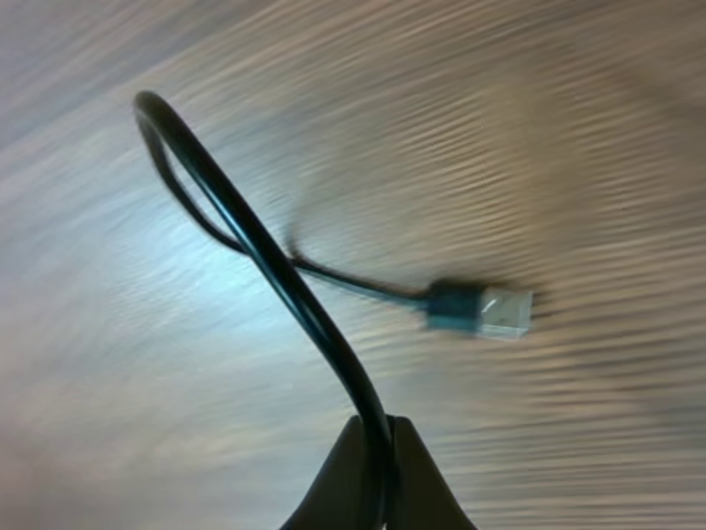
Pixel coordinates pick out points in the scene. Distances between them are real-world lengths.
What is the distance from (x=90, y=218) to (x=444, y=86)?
0.154 meters

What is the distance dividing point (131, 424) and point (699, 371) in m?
0.210

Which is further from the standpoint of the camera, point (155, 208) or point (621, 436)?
point (155, 208)

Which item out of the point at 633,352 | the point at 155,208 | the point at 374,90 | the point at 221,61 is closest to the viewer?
the point at 633,352

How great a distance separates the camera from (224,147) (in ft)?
0.564

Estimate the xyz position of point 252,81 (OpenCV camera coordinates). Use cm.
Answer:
(-3.4, -6.2, 16.4)

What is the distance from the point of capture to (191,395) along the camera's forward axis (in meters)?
0.193

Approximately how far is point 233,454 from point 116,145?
12.9 centimetres

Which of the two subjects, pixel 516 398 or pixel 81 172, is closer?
pixel 516 398

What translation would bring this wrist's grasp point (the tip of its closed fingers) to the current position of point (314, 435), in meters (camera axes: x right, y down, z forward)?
(-0.019, 0.026, 0.077)

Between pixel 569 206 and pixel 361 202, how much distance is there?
63 mm

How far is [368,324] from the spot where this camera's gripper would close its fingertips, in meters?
0.065

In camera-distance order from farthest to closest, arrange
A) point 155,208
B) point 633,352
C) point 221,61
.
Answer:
point 155,208 > point 221,61 > point 633,352

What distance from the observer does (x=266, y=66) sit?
0.528 feet

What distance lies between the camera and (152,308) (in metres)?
0.196

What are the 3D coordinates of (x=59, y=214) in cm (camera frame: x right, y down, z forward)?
(-12.5, -2.2, 21.0)

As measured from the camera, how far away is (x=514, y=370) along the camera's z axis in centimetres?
14.0

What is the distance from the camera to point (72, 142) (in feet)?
0.661

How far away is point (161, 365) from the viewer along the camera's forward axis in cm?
19.8

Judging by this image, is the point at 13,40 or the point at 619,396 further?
the point at 13,40

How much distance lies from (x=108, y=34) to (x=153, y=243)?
0.268 feet

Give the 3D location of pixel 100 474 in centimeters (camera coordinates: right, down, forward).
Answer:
(-11.3, 9.5, 22.1)

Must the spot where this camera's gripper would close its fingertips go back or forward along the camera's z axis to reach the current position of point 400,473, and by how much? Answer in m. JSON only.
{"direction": "back", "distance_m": 0.026}

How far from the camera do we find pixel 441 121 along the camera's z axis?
0.458ft

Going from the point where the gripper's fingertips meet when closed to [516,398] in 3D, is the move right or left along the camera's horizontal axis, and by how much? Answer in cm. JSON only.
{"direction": "right", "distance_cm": 4.4}

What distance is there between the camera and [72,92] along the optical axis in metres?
0.198
